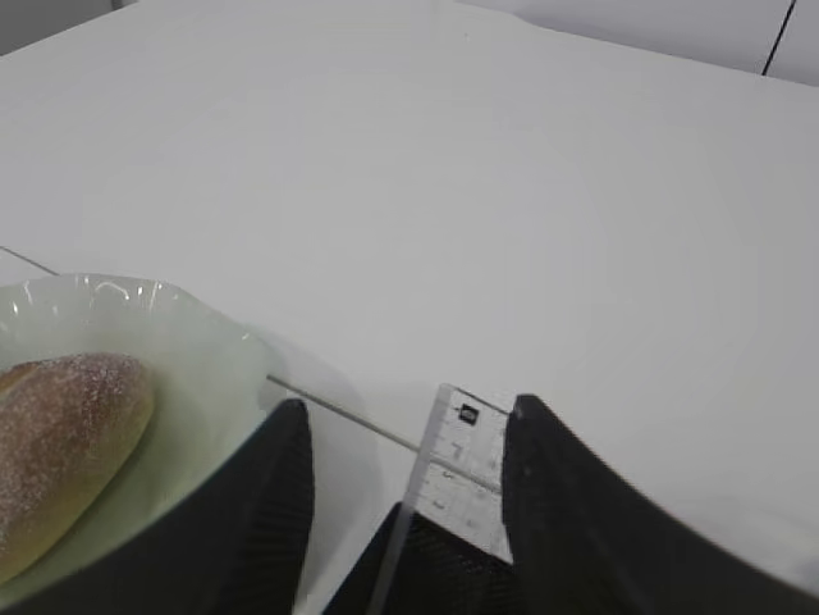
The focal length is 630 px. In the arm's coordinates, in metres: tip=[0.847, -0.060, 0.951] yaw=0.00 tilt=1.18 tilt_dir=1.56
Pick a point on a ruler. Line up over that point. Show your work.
Ruler: pixel (461, 467)
Spot straight below the gripper: (398, 602)
Gap right in the picture ≈ 0.016 m
Gap up in the picture ≈ 0.017 m
Picture right, in the arm's axes = (cos(yaw), sin(yaw)) = (cos(0.00), sin(0.00)) = (1.000, 0.000)
Picture up, in the arm's axes = (-sin(yaw), cos(yaw)) = (0.000, 1.000)
Move = gap right · picture right + gap up · picture up = 0.016 · (1.000, 0.000) + 0.017 · (0.000, 1.000) = (0.016, 0.017) m
Target = tip + move = (0.847, -0.060) + (0.016, 0.017) = (0.863, -0.043) m
Distance to move = √(0.016² + 0.017²) = 0.023 m
Lined up before the move (within 0.02 m)? 0.023 ≥ 0.02, so no
